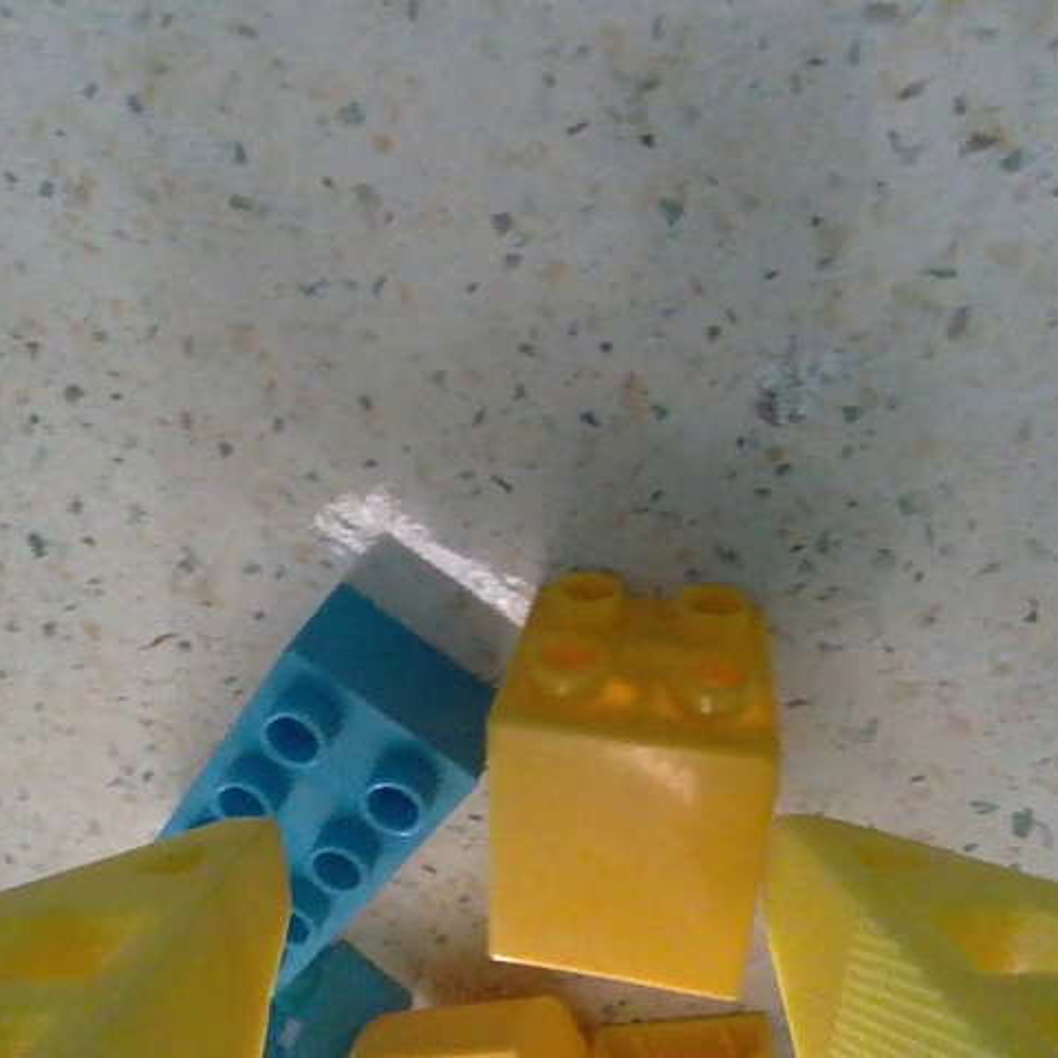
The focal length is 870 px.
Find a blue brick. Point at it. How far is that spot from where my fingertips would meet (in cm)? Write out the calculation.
Where the fingertips would meet: at (523, 858), depth ~ 9.3 cm
Blue brick: at (358, 739), depth ~ 11.7 cm
Ahead = object depth - fingertip depth = 11.7 - 9.3 = 2.4 cm
Right of the fingertips ~ -2.2 cm
Down from the fingertips ~ -0.7 cm
Straight-line distance = sqrt(ahead**2 + right**2 + down**2) = sqrt(2.4**2 + (-2.2)**2 + (-0.7)**2) = 3.3 cm
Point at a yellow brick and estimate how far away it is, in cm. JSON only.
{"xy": [631, 728], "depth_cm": 9.4}
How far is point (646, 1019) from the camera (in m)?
0.154
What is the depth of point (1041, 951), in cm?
6.9
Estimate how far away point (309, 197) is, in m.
0.107
